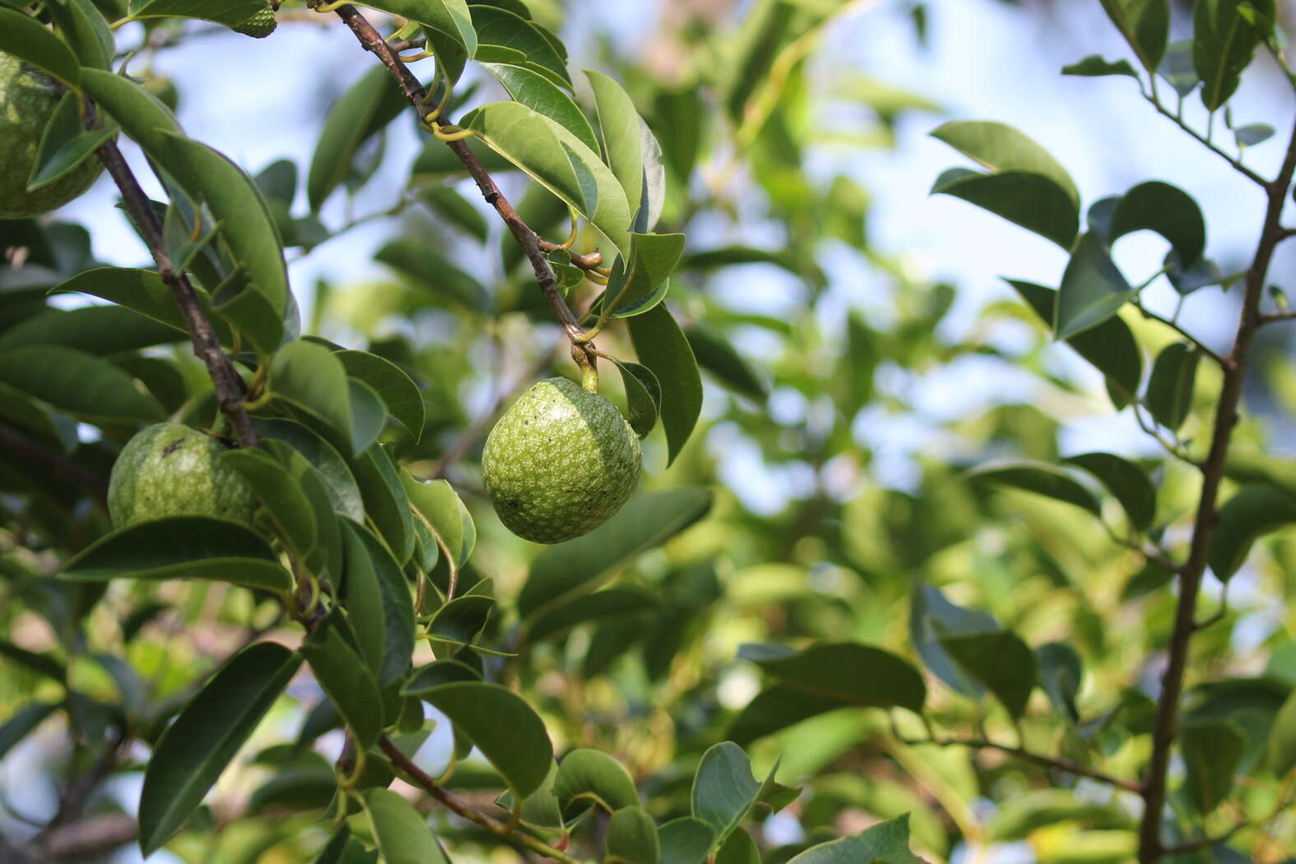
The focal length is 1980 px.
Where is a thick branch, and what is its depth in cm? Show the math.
Position in the image: (182, 296)
Endpoints: (108, 141), (253, 446)
Span in the image = sqrt((253 - 108)^2 + (446 - 141)^2) = 338 px
Real span ≈ 13.8 cm
Depth = focal length * real span / span in the image = 1980 * 13.8 / 338 = 80.8 cm
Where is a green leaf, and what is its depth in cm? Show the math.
Position in the image: (181, 554)
Endpoints: (74, 555), (275, 557)
Span in the image = sqrt((275 - 74)^2 + (557 - 555)^2) = 201 px
Real span ≈ 7.8 cm
Depth = focal length * real span / span in the image = 1980 * 7.8 / 201 = 76.8 cm
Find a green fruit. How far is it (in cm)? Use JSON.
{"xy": [0, 141], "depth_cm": 89.0}
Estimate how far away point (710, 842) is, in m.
0.83
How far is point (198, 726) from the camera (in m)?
0.81
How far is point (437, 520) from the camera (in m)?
0.91
